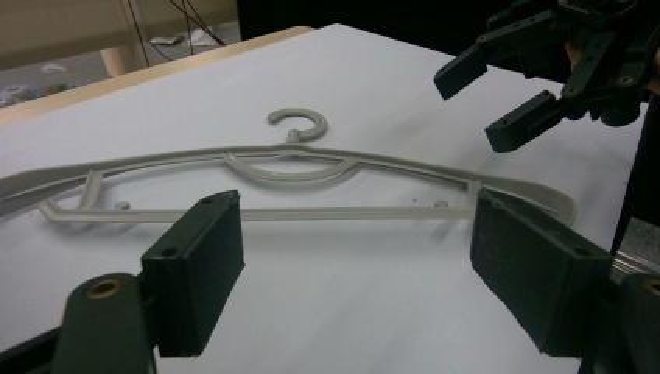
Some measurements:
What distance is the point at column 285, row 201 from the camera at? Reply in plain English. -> Around 27.0 cm.
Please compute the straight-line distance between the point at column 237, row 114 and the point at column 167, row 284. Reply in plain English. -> approx 32.8 cm
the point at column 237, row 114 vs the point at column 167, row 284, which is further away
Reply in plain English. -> I think the point at column 237, row 114.
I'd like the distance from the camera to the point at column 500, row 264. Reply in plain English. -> 8.8 cm or so.
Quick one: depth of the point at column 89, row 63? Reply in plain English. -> It's roughly 193.7 cm from the lens.
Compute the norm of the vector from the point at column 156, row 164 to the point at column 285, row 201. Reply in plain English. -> approx 11.9 cm
